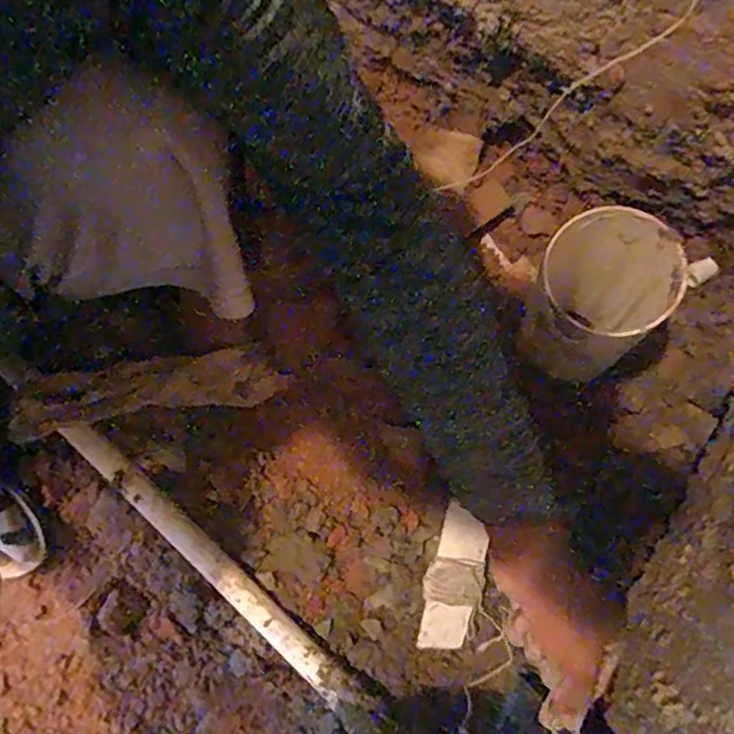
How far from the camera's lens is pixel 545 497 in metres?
0.566

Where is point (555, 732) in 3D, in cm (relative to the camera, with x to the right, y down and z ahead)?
(12.4, 24.0, 40.6)

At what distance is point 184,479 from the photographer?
1.876 feet

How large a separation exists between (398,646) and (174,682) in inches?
8.18

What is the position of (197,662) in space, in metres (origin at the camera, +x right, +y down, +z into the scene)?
(-0.155, 0.270, 0.567)

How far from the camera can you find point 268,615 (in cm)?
52.4

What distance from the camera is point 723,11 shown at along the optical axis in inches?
14.82

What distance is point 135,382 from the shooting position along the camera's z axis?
0.577m

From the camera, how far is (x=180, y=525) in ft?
1.801

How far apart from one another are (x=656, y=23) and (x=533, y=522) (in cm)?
40.2

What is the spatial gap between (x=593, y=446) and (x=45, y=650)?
1.808 ft

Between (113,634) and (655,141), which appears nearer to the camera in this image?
(655,141)

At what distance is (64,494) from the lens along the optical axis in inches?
24.08

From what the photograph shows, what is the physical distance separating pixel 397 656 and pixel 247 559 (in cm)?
16.0

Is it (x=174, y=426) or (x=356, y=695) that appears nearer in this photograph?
(x=356, y=695)

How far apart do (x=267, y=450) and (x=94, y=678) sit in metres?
0.266

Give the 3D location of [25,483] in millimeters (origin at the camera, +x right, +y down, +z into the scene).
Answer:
(-334, 114, 605)

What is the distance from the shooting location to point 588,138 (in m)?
0.546

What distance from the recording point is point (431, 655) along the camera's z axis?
558 mm

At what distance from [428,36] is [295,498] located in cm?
44.7

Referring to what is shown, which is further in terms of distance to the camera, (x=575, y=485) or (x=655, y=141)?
(x=575, y=485)
